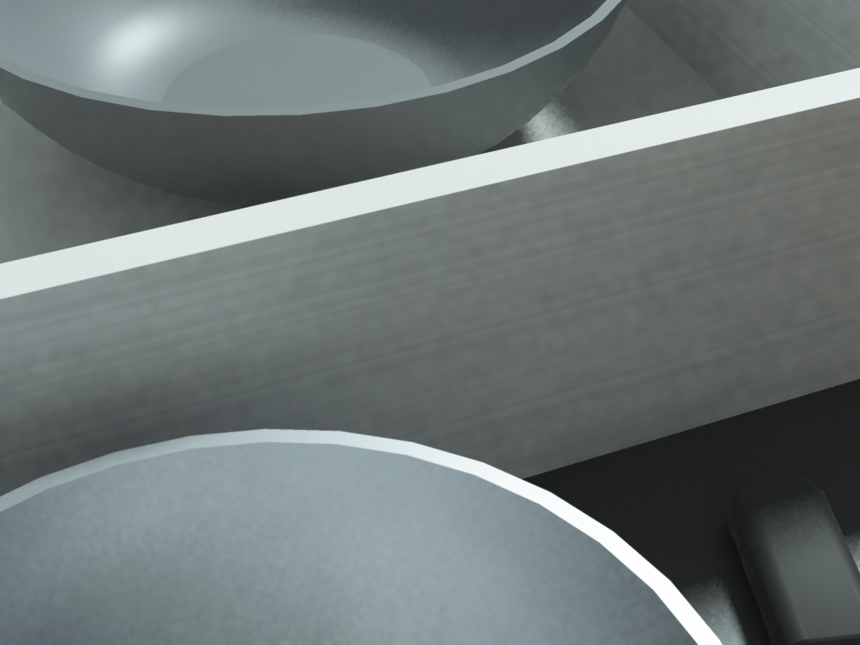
Any idea how far the spot at pixel (792, 72) is from the spot at pixel (686, 382)? In m, please. Number only.
Answer: 0.110
How far is the spot at pixel (686, 382) from where the picture was taken? In m, please. Number only.
Answer: 0.310
what depth is the spot at pixel (182, 523) at
In m, please. Number only.
Answer: 0.248
how far away is the spot at pixel (810, 526) from the camera in this shot
In m, please. Number only.
Answer: 0.285
Which one is closer to the lens, the spot at pixel (289, 410) or the spot at pixel (792, 72), in this image?
Answer: spot at pixel (289, 410)
In this picture, how far from the camera is the spot at pixel (737, 616)? In m, please. Number only.
Answer: 0.281
Find the depth of the spot at pixel (736, 248). In m, please. Number only.
Answer: 0.292
